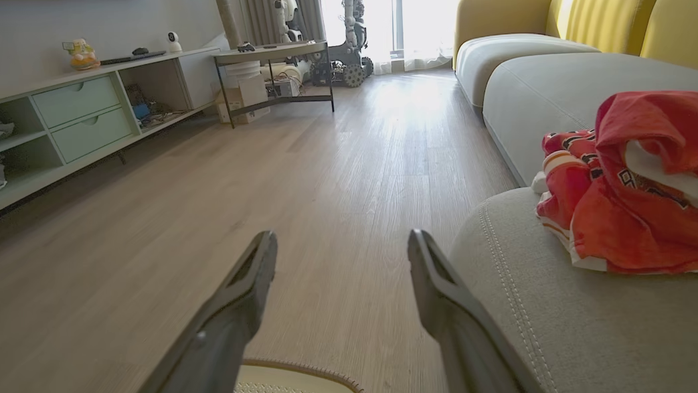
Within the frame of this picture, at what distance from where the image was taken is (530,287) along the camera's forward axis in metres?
0.341

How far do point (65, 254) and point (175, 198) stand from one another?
1.400 feet

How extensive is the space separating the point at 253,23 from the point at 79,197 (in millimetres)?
2783

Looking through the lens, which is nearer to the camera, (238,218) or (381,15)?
(238,218)

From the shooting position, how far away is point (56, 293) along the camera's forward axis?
940 mm

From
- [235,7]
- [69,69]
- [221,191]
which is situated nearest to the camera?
[221,191]

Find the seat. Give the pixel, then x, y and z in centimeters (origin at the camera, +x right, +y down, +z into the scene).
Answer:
(581, 335), at (19.2, 11.5, 28.0)

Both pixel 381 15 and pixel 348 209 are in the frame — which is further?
pixel 381 15

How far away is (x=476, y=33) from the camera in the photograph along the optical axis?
2615 millimetres

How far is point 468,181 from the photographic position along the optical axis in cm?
127.9

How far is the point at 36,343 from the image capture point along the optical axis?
778 mm

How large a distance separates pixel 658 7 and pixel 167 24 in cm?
285.4

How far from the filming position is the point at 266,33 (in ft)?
11.722

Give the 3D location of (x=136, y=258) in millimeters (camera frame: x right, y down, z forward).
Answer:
(-689, 200, 1057)

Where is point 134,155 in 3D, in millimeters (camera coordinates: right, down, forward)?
(-1348, -255, 2033)

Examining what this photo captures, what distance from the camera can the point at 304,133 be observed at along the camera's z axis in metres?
2.056

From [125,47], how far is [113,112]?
2.439 ft

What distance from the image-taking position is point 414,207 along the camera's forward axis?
3.791 feet
